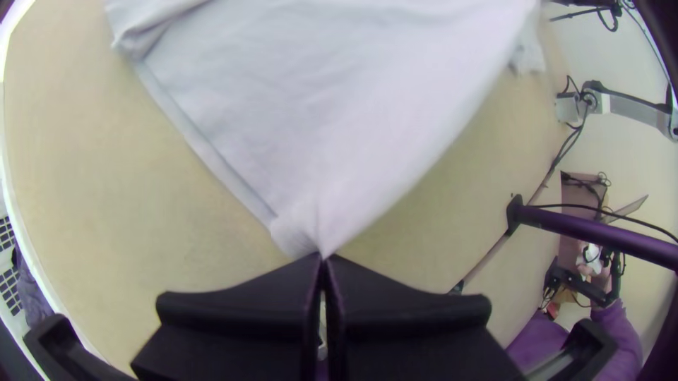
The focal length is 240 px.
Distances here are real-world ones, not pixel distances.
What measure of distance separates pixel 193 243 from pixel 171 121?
10.5 centimetres

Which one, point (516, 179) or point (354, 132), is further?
point (516, 179)

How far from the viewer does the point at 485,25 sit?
0.236 m

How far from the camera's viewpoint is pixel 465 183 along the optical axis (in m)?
0.252

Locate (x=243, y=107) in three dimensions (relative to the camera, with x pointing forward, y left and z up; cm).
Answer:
(18.2, 6.4, 7.1)

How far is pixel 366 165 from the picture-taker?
0.212 m

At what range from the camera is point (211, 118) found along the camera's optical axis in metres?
0.176

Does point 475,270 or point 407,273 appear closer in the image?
point 407,273

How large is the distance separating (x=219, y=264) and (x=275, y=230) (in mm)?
60

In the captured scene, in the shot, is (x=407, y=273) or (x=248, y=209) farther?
(x=407, y=273)

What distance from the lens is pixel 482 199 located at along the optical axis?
0.867 feet

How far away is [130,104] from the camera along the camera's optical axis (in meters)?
0.153

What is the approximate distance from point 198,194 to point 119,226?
8.9 cm

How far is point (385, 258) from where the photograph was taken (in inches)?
9.24

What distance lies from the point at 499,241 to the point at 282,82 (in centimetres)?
35.6

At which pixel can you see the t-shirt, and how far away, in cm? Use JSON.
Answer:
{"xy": [310, 126], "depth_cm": 19.9}

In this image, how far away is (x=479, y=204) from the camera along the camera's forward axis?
264 millimetres

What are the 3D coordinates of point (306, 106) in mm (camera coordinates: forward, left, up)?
(195, 13, 75)
